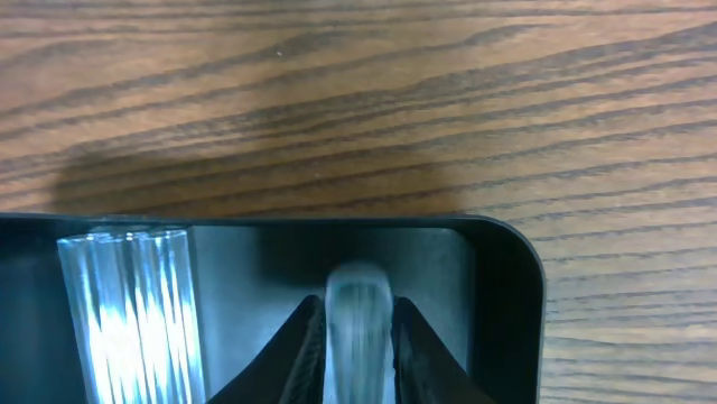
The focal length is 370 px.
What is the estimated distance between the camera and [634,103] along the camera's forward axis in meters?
0.148

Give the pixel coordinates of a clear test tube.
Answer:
(359, 330)

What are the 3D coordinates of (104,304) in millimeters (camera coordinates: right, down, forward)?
(-103, 40, 148)

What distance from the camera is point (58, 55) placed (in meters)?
0.153

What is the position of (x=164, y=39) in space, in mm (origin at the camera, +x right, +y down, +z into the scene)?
(-80, -69, 152)

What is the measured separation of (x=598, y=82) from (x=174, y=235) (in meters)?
0.183

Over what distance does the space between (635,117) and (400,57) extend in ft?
0.325

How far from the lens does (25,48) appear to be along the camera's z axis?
154 millimetres

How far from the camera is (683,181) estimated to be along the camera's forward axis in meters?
0.150

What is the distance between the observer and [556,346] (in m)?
0.154

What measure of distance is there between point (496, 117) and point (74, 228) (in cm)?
17.0

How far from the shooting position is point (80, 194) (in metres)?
0.157

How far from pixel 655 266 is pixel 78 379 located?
246mm

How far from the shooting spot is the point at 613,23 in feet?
0.479

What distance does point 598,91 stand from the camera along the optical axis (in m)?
0.148
